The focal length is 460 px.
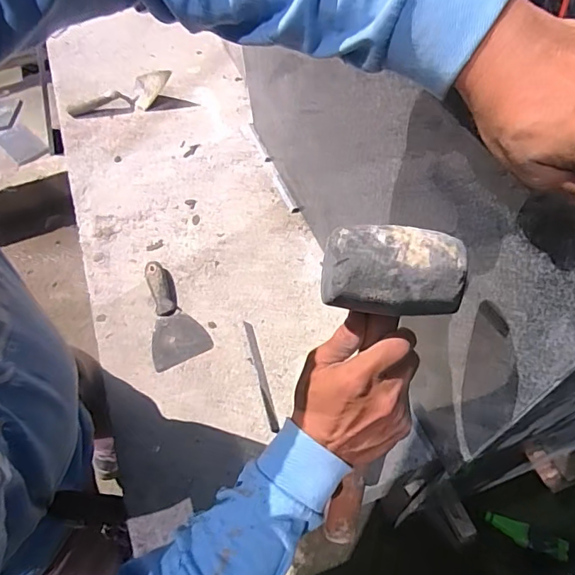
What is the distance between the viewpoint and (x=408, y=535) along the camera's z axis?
1.279 metres

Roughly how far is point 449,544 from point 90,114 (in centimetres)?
144.1

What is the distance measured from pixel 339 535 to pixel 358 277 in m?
0.299

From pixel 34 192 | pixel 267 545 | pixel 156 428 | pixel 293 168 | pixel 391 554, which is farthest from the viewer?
pixel 34 192

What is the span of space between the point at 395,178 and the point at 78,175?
817 mm

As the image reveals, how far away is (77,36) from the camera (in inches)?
54.37

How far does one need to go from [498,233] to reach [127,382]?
0.608 meters

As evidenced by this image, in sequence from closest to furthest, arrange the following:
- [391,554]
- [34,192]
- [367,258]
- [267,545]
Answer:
1. [367,258]
2. [267,545]
3. [391,554]
4. [34,192]

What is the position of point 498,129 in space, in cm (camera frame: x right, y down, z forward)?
(10.9, -8.1, 24.0)

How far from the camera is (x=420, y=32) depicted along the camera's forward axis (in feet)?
0.785

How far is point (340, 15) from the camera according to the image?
25.7cm

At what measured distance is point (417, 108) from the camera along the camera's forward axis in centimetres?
38.0

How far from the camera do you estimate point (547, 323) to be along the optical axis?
1.053ft

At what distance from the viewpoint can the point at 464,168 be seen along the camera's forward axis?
13.63 inches

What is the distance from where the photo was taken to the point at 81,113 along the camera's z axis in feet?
3.784

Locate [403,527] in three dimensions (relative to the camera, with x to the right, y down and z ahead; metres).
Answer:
(0.324, 0.670, 1.294)

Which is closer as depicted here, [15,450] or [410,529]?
[15,450]

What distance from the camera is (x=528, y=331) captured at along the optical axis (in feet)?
1.129

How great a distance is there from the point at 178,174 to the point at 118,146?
0.192m

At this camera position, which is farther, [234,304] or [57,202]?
[57,202]

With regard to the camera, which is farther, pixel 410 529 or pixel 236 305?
pixel 410 529

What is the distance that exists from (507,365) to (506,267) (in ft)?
1.334

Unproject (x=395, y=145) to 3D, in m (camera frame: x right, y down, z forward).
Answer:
(0.101, -0.133, 0.434)
